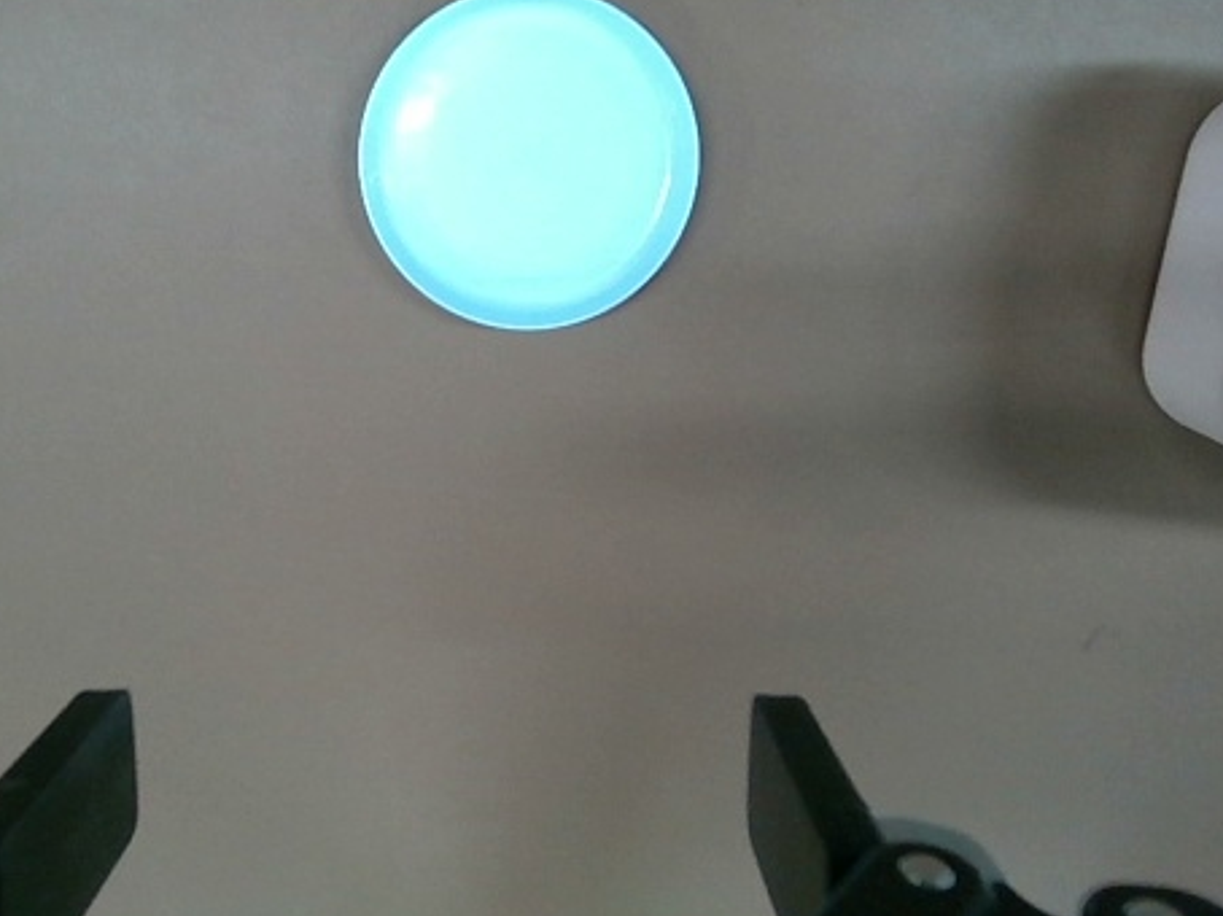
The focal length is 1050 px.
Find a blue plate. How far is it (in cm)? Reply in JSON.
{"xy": [532, 146], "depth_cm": 58.1}
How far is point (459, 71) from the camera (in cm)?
57.5
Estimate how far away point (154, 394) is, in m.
0.614
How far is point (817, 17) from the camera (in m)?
0.572
